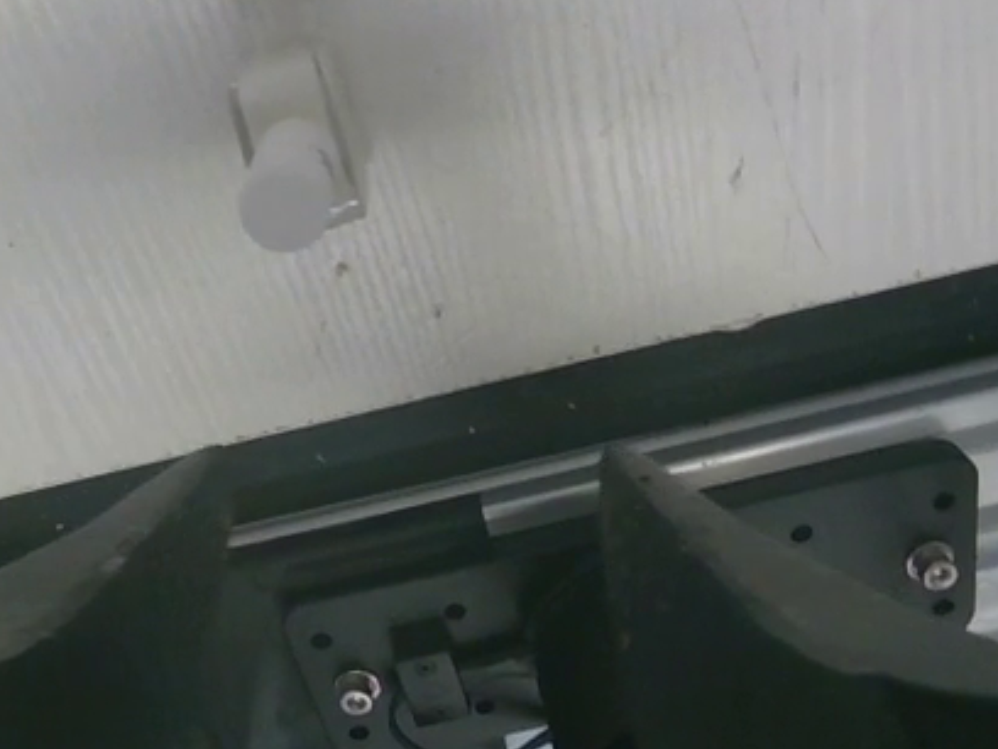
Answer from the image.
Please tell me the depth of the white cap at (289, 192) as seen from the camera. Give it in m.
~0.159 m
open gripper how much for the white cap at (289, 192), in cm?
~1.5 cm
